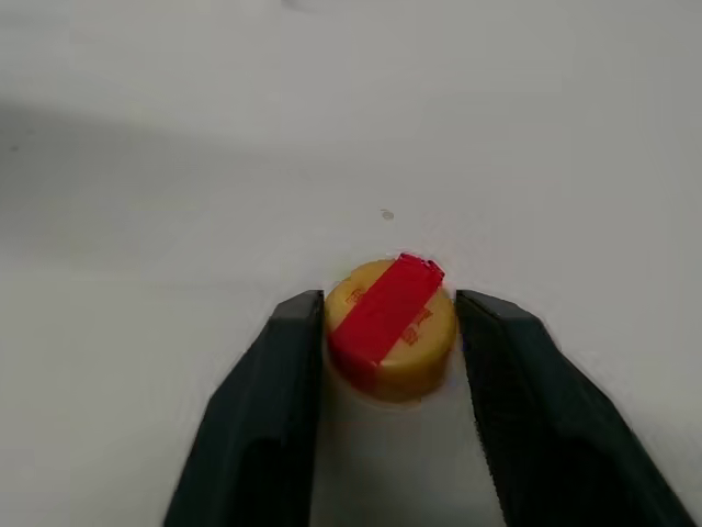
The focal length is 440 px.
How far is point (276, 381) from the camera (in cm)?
6.5
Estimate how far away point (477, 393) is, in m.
0.088
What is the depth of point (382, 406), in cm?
9.2
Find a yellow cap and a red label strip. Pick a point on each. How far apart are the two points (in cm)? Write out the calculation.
Yellow cap: pixel (412, 367), depth ≈ 8.4 cm
Red label strip: pixel (398, 295), depth ≈ 9.2 cm
Offset across the image ≈ 1.3 cm
Depth offset = 9.2 − 8.4 = 0.8 cm
Distance = √(offset across the image² + depth offset²) = √(1.3² + 0.8²) = 1.5 cm
